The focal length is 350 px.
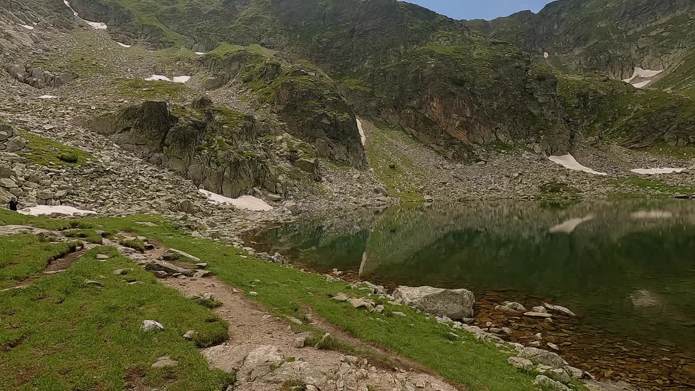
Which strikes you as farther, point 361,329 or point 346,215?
point 346,215

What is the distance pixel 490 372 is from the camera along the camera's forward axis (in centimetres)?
1286

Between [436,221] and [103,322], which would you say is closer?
[103,322]

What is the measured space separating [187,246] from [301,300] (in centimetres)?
1372

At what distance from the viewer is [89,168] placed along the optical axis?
47.9 m

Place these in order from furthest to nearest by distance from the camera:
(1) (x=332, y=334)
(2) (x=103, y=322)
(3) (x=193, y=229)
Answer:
(3) (x=193, y=229) → (1) (x=332, y=334) → (2) (x=103, y=322)

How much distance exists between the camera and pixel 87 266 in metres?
17.6

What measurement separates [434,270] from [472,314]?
10.7 m

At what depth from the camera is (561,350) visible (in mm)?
16797

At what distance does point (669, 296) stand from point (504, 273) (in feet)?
34.9

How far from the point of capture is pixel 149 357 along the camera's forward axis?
402 inches

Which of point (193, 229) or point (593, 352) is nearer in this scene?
point (593, 352)

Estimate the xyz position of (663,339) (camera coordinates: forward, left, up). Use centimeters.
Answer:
(1736, -1583, -723)

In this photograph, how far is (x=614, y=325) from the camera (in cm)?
1914

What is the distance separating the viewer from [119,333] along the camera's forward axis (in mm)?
11320

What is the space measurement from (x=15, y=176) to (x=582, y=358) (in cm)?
5321

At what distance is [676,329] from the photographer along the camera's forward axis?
18391mm

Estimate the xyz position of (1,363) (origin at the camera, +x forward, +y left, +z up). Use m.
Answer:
(8.96, 8.95, -4.34)

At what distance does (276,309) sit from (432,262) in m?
22.3

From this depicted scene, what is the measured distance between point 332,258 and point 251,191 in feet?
131

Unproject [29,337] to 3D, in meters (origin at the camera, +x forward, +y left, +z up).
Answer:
(10.42, 9.57, -4.27)

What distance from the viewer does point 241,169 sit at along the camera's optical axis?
72250mm

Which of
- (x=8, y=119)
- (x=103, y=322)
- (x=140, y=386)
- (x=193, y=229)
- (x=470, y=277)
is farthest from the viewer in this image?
(x=8, y=119)
